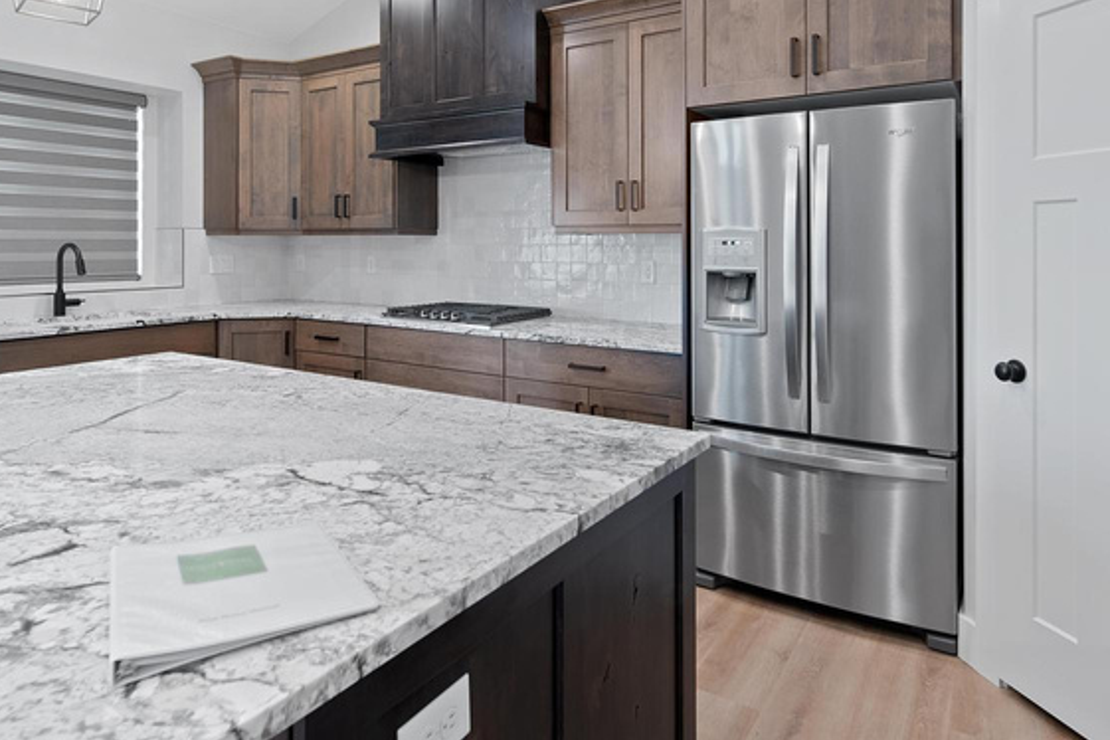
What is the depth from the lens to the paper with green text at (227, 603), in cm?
81.7
